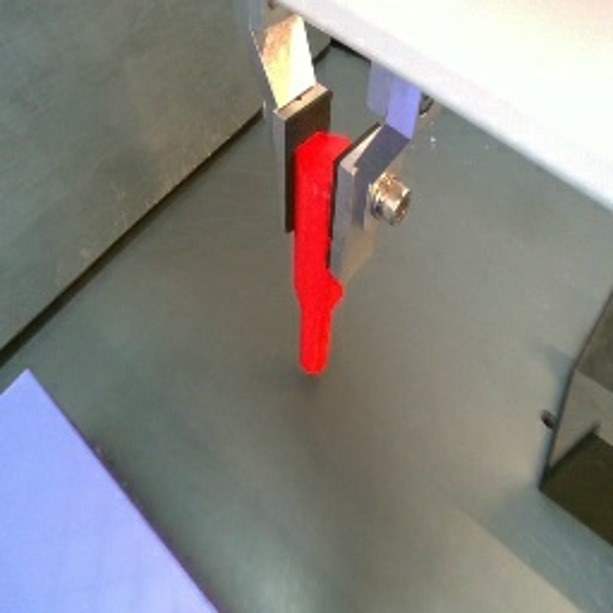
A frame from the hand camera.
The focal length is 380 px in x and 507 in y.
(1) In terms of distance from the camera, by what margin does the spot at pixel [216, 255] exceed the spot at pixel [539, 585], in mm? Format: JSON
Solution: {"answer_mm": 99}
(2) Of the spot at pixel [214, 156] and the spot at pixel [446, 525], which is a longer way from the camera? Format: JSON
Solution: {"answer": "spot at pixel [214, 156]"}
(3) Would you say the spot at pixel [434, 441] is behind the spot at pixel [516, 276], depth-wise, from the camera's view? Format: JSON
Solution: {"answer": false}
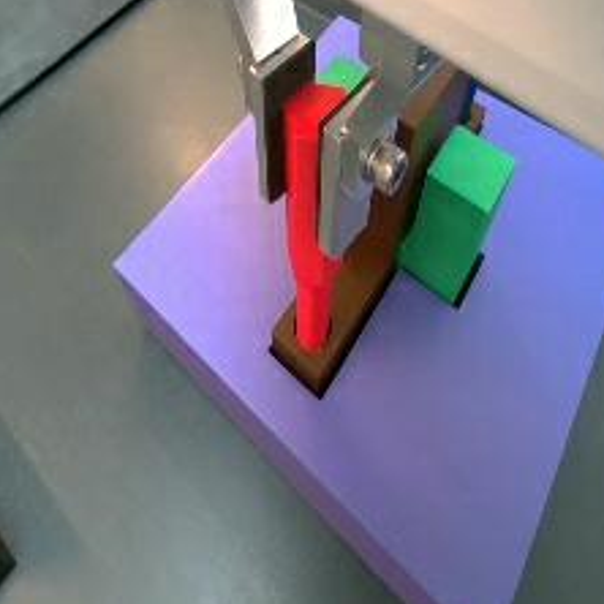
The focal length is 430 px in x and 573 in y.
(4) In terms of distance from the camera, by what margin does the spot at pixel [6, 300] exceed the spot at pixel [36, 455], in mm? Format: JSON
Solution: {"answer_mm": 44}
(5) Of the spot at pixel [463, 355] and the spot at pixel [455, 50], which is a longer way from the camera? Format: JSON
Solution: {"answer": "spot at pixel [463, 355]"}
